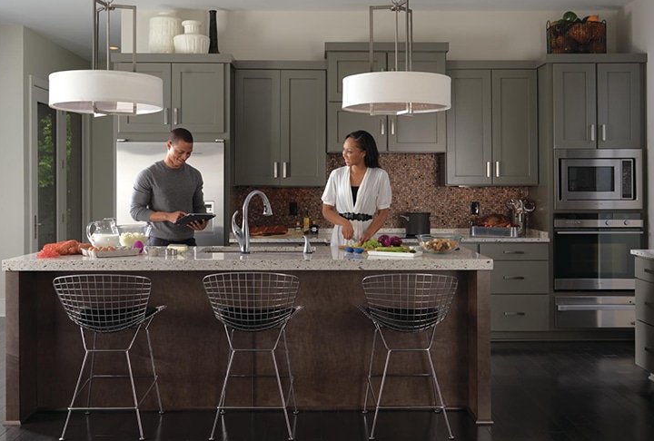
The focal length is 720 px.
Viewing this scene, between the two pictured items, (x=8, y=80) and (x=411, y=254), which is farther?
(x=8, y=80)

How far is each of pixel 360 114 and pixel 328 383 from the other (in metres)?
2.86

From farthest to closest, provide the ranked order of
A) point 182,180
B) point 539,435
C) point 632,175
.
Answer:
1. point 632,175
2. point 182,180
3. point 539,435

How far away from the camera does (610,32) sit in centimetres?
674

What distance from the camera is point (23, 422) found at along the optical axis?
13.1 ft

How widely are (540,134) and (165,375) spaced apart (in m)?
3.96

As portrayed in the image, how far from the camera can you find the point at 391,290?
416cm

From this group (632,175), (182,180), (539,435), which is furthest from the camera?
(632,175)

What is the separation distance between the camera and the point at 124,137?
20.2 ft

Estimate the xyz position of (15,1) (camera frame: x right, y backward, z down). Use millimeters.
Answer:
(-2702, -6293, -1905)

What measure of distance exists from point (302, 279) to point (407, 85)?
1.26 metres

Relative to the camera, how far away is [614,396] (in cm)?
450

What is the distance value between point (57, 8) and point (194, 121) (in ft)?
5.59

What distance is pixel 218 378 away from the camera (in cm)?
422

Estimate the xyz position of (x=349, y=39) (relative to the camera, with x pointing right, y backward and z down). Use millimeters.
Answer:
(205, -6687, -1672)

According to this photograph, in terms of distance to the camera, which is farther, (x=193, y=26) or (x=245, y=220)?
(x=193, y=26)

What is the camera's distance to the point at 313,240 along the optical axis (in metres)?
6.27

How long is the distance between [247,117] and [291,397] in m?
2.98

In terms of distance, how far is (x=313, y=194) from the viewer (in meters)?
6.83

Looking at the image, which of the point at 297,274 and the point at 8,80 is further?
the point at 8,80

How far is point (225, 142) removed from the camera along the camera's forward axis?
6.18 m

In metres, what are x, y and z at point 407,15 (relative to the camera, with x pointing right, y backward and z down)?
(0.46, -4.13, -1.17)

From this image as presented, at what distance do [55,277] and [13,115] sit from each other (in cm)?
377
